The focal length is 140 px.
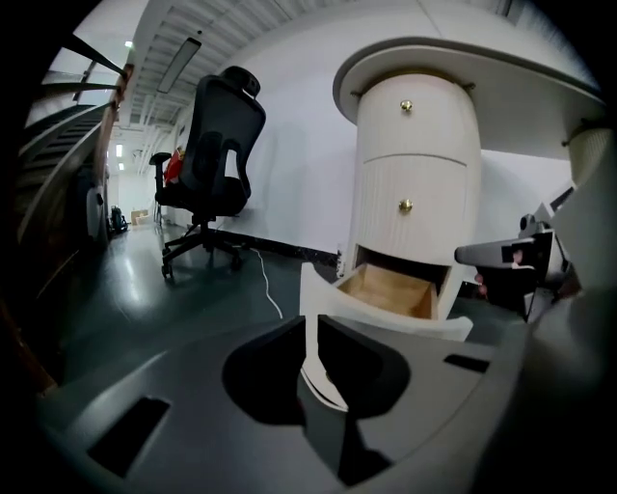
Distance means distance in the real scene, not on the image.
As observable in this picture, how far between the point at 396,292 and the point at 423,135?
0.41 metres

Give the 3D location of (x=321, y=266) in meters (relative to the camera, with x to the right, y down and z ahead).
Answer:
(0.067, 0.118, 0.840)

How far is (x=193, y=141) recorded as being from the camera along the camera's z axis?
0.50 m

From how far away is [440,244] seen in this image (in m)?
0.24

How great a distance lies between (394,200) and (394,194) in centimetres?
1.3

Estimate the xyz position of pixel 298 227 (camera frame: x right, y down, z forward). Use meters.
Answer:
(-0.075, -0.124, 0.915)

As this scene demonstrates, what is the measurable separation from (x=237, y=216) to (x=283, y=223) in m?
0.51

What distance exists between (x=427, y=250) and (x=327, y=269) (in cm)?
59.0

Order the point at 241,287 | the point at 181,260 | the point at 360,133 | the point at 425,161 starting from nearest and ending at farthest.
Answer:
the point at 425,161
the point at 360,133
the point at 241,287
the point at 181,260

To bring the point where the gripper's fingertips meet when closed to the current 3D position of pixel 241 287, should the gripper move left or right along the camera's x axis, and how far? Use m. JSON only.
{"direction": "left", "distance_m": 0.308}

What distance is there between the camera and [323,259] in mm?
866

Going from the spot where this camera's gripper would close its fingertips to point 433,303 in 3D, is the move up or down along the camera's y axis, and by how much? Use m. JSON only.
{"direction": "down", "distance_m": 0.069}

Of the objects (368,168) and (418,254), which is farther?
(368,168)

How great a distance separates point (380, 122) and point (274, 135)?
0.90 metres

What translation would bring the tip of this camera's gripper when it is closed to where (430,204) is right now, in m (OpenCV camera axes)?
(0.233, -0.139, 0.126)

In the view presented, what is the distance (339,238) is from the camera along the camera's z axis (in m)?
0.80

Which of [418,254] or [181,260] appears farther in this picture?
[181,260]

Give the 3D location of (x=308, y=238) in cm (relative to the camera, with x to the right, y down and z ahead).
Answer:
(-1.3, -4.8, 89.5)

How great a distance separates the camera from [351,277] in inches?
14.52

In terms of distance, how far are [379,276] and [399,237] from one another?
0.591ft

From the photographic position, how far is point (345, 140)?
26.89 inches

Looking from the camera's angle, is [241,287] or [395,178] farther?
[241,287]

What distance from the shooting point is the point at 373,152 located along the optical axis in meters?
0.30

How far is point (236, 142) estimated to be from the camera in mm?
716

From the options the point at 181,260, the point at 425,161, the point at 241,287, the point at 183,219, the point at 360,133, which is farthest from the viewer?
the point at 183,219

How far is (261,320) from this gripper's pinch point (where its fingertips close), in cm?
39.1

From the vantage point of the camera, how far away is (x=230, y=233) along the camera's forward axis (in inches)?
49.26
